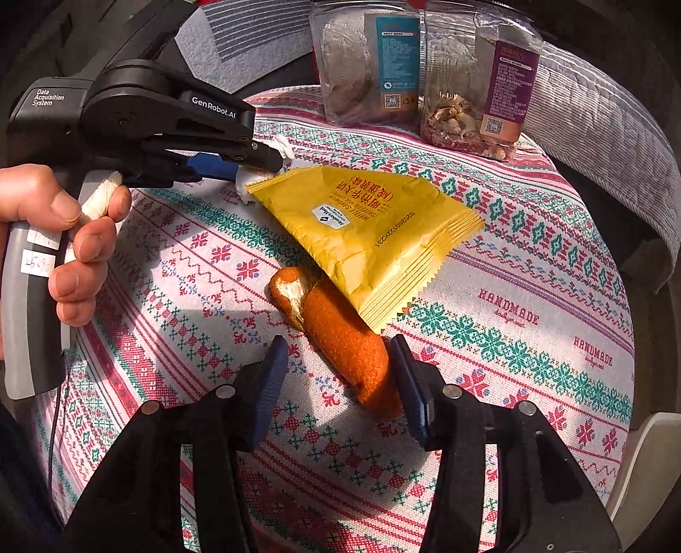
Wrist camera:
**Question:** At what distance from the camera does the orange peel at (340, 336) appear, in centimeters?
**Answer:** 10.9 centimeters.

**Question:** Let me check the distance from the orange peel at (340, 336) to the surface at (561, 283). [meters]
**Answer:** 0.145 meters.

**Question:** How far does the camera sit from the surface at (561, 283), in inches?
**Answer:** 4.9 inches.

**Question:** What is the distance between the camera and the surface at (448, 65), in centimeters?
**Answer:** 14.3 centimeters.

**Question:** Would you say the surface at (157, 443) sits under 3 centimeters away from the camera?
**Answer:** No.

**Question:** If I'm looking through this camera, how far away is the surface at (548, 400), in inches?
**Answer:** 3.7 inches.

